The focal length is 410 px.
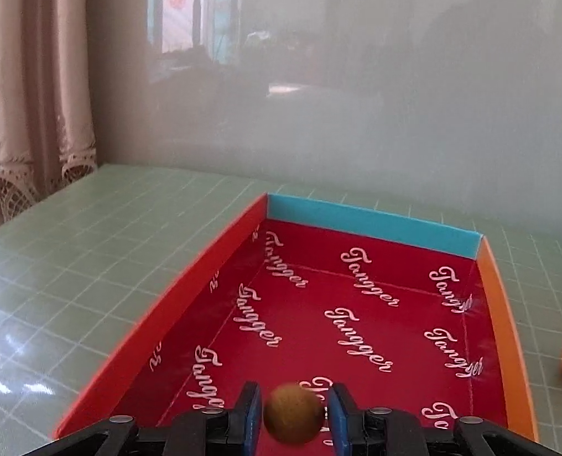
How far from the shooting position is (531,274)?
1.113 feet

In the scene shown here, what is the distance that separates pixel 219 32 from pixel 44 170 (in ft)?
1.092

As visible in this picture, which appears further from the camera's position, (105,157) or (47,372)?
(105,157)

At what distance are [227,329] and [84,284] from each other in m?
0.127

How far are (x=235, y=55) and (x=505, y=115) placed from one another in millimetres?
344

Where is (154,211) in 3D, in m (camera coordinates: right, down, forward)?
(-0.133, -0.020, 0.422)

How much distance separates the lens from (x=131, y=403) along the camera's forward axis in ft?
0.519

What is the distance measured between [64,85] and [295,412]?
58.2cm

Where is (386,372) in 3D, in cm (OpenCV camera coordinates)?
(6.1, 8.3, 22.4)

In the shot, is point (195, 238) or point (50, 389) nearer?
point (50, 389)

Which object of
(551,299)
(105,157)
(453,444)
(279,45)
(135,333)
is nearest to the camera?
(453,444)

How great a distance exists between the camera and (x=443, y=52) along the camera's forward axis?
42.8cm

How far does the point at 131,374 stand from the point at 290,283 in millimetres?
163

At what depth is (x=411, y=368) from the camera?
227 millimetres

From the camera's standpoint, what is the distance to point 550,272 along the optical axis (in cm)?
34.6

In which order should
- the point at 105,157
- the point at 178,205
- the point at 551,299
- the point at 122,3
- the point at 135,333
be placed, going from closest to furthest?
the point at 135,333
the point at 551,299
the point at 178,205
the point at 122,3
the point at 105,157

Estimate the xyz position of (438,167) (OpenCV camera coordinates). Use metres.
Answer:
(0.191, -0.078, 0.479)

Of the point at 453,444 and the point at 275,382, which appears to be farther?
the point at 275,382

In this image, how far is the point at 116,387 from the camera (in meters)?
0.147

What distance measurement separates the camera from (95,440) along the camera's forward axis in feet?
0.253

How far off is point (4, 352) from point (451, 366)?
0.289 metres

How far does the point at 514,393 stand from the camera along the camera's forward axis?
14.8cm

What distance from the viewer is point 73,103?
541 mm
